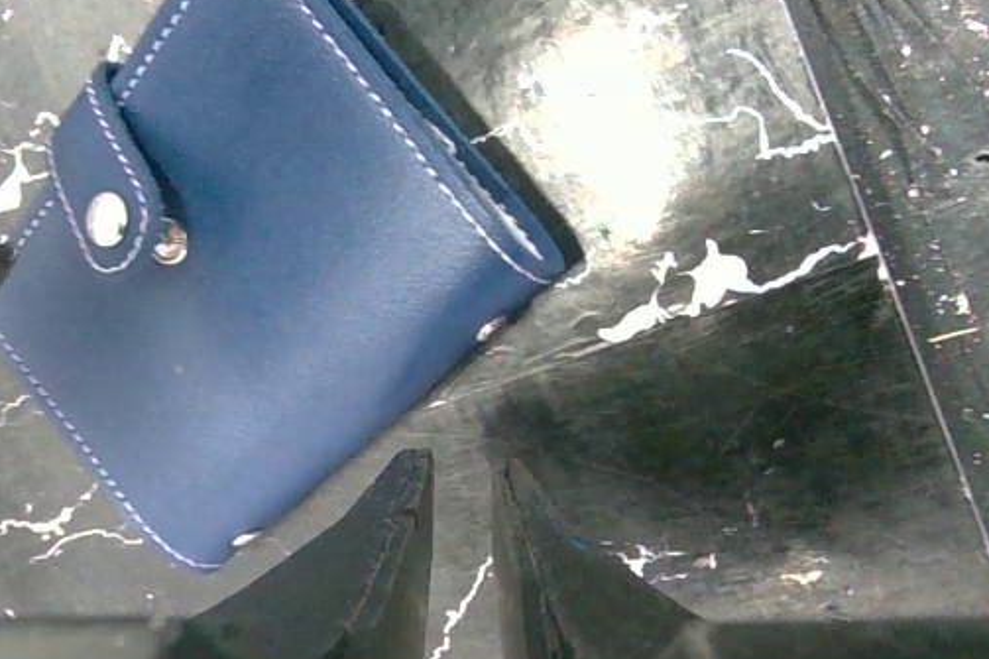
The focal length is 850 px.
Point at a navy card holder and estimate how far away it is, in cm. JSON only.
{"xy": [280, 244], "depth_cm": 14.5}
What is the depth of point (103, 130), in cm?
15.0
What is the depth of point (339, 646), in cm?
6.8
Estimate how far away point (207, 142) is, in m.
0.145
